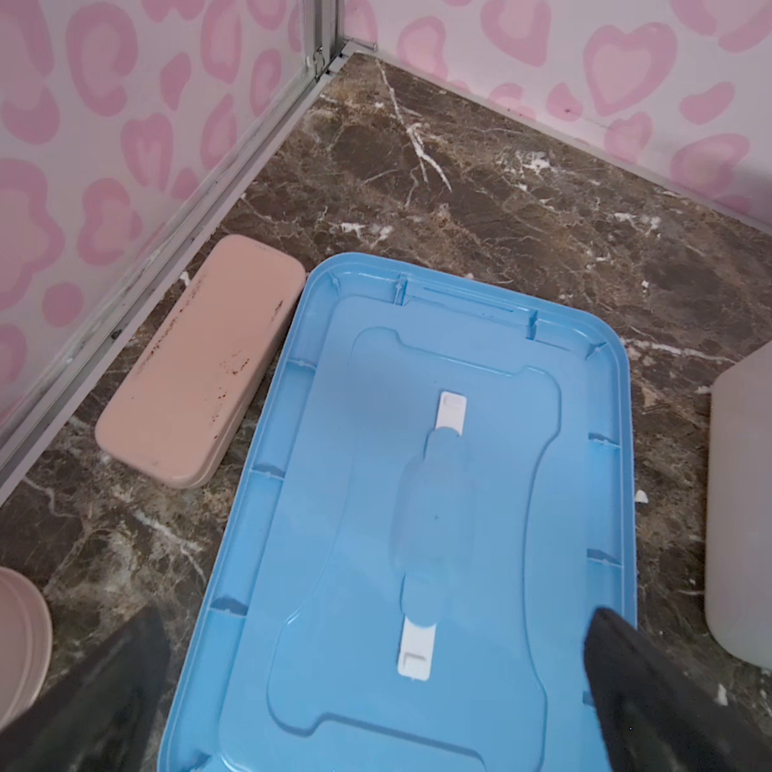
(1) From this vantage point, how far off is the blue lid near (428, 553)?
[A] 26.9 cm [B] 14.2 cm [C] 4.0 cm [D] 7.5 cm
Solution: A
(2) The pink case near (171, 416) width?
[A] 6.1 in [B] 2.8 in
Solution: B
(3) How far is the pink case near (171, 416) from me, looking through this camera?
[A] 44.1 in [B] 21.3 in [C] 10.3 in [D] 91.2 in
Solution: C
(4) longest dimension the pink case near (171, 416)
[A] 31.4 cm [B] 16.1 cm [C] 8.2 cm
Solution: B
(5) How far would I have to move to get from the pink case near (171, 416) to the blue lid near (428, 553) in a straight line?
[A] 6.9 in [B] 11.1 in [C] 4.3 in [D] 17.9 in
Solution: A
